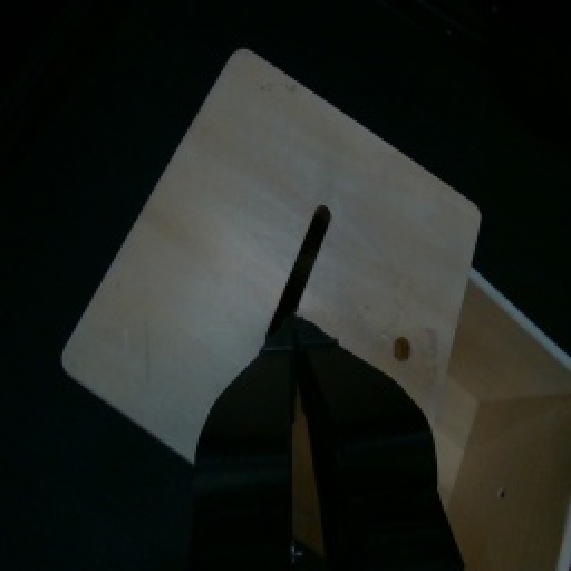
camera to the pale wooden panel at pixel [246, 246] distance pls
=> 6.2 in
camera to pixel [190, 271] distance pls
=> 6.0 in
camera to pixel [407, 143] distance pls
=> 12.9 in
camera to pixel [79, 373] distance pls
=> 5.4 in
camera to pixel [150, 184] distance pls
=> 11.2 in
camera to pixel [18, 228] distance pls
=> 10.3 in
